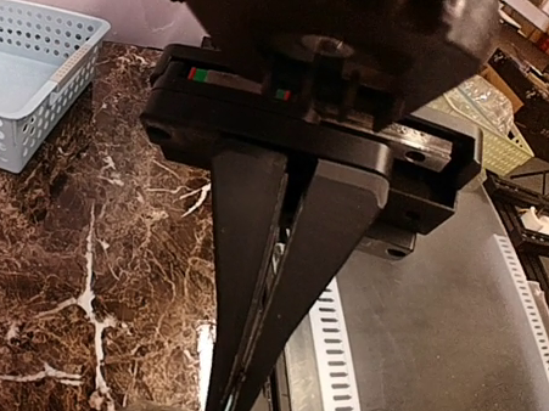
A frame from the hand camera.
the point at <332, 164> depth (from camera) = 4.1 inches
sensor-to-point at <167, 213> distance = 15.5 inches
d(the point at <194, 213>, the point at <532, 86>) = 134.6 inches
